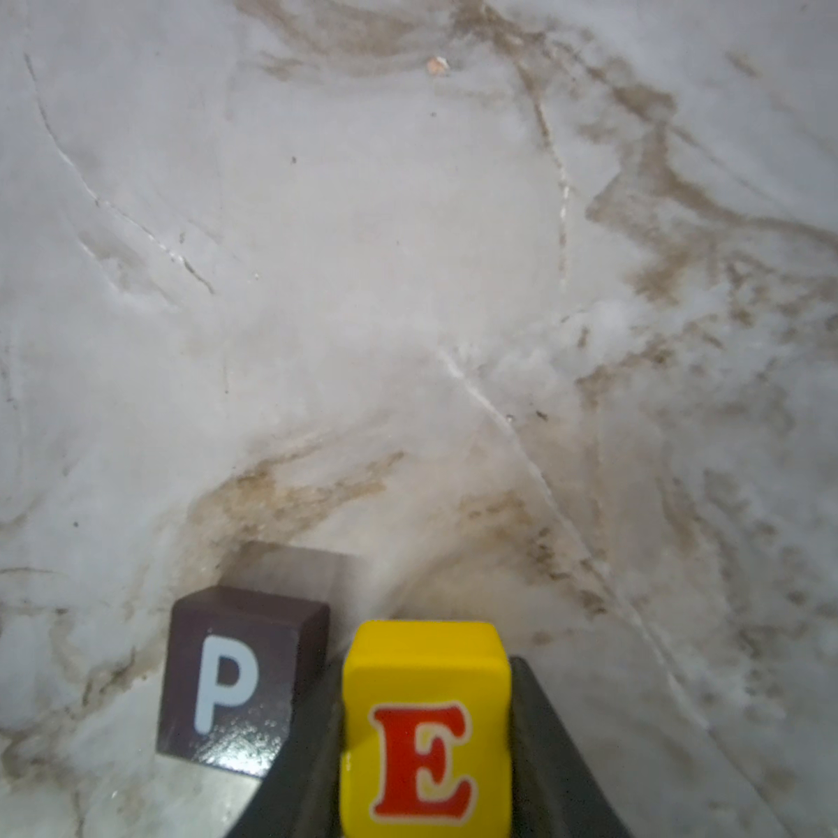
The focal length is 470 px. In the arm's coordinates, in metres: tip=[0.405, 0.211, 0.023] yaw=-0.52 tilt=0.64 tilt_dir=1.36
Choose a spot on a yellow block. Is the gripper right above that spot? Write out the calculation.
Yellow block: pixel (425, 763)
Where the gripper would land: (430, 685)
Error right in the picture ≈ 0.003 m
Error up in the picture ≈ -0.006 m
Picture right, in the arm's axes = (cos(yaw), sin(yaw)) = (cos(-0.52), sin(-0.52)) = (0.868, -0.497)
Picture up, in the arm's axes = (-sin(yaw), cos(yaw)) = (0.497, 0.868)
Move = error right × picture right + error up × picture up = 0.003 × (0.868, -0.497) + (-0.006) × (0.497, 0.868) = (0.000, -0.007) m
Target = tip + move = (0.405, 0.211) + (0.000, -0.007) = (0.405, 0.204) m
Length of the move = √(0.000² + (-0.007)²) = 0.007 m
Lined up (within 0.02 m)? 0.007 < 0.02, so yes
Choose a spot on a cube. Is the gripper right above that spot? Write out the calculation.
Cube: pixel (248, 641)
Where the gripper would land: (430, 685)
Error right in the picture ≈ -0.034 m
Error up in the picture ≈ 0.008 m
Picture right, in the arm's axes = (cos(yaw), sin(yaw)) = (cos(-0.52), sin(-0.52)) = (0.868, -0.497)
Picture up, in the arm's axes = (-sin(yaw), cos(yaw)) = (0.497, 0.868)
Move = error right × picture right + error up × picture up = -0.034 × (0.868, -0.497) + 0.008 × (0.497, 0.868) = (-0.026, 0.024) m
Target = tip + move = (0.405, 0.211) + (-0.026, 0.024) = (0.379, 0.235) m
Length of the move = √((-0.026)² + 0.024²) = 0.035 m
Lined up (within 0.02 m)? 0.035 ≥ 0.02, so no
